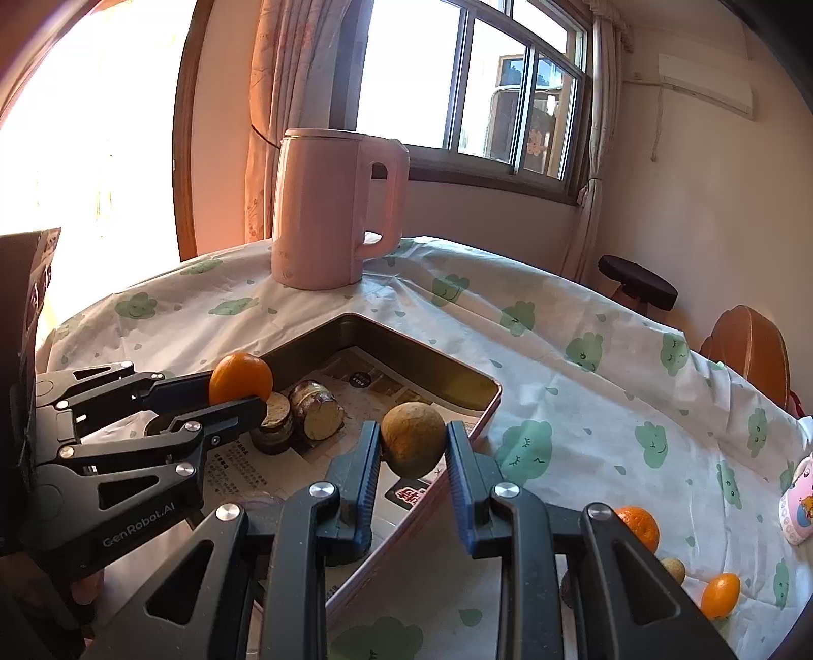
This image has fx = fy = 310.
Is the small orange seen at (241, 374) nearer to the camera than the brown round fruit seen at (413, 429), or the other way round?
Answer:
brown round fruit
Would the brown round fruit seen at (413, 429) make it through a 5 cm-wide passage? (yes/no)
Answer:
Yes.
